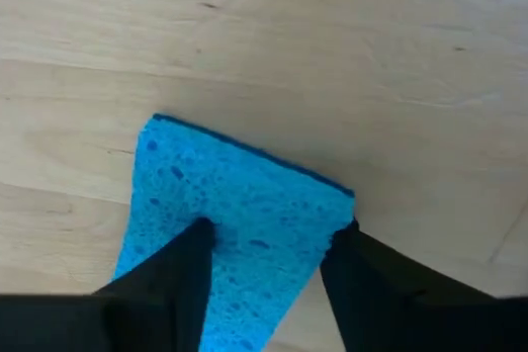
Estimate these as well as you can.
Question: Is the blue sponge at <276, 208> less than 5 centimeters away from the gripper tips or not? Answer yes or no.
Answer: Yes.

